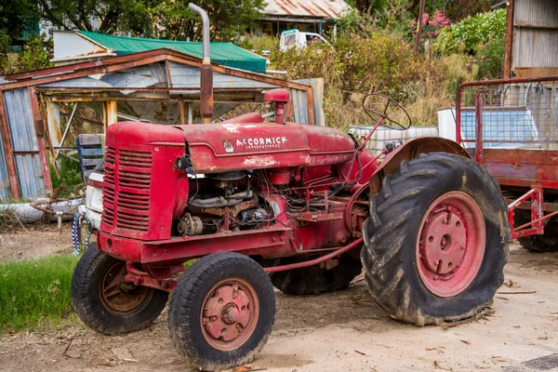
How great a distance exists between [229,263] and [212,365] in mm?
630

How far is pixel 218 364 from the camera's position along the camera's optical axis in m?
4.38

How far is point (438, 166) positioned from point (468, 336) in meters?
1.25

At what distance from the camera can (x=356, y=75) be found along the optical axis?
60.0ft

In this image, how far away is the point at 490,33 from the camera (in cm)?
2184

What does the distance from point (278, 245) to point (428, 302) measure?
3.88ft

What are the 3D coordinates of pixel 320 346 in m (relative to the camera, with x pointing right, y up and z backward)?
(0.28, -1.10, -4.88)

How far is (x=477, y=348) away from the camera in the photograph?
15.8ft

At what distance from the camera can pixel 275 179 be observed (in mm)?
5250

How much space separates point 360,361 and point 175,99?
911cm

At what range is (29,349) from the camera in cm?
500

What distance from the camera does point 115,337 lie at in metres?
5.24

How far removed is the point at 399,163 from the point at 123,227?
219cm

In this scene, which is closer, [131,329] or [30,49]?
[131,329]

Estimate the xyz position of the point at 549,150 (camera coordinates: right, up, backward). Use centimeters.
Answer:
(260, 34, -684)

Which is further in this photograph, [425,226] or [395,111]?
[395,111]

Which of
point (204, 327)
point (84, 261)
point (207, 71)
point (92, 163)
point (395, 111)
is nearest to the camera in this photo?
point (204, 327)

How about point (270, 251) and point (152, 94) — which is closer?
point (270, 251)

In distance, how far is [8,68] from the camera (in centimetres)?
1727

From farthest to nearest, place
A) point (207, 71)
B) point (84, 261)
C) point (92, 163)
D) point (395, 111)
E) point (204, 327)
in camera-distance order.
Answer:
point (395, 111) > point (92, 163) > point (207, 71) > point (84, 261) > point (204, 327)

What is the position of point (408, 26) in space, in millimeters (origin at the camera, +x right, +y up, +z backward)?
(4328, 5321, -23750)

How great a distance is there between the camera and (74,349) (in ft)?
16.4

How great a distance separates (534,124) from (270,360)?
4.66 m
